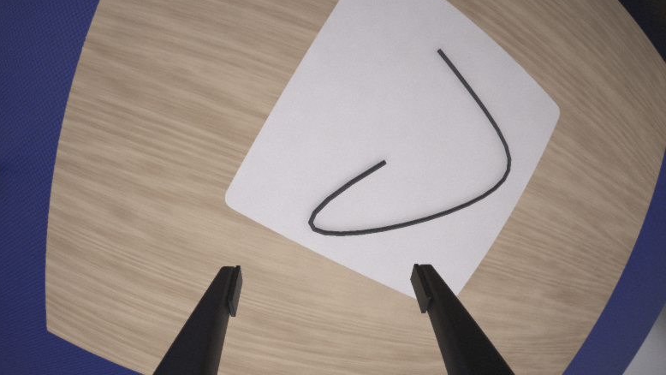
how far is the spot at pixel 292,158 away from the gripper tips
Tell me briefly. My estimate: 9.4 inches.
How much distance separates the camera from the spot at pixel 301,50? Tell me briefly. 13.7 inches.
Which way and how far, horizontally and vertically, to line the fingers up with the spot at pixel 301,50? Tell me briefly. Move 0.6 inches left and 2.6 inches up to align with the spot at pixel 301,50.
